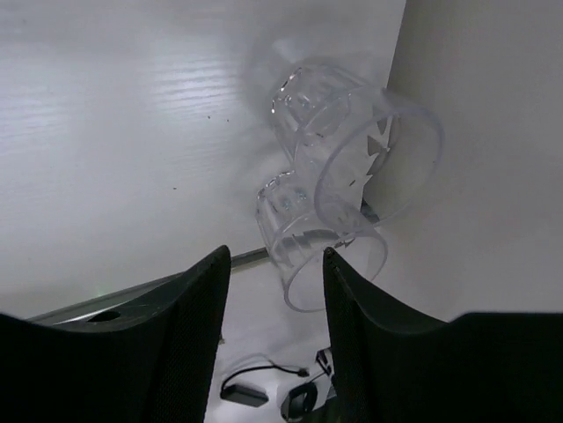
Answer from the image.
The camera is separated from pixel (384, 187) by 34.0 centimetres.
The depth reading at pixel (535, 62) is 19.2 centimetres.
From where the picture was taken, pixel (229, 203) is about 28.0 centimetres away.
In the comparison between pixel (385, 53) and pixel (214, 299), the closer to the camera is pixel (214, 299).
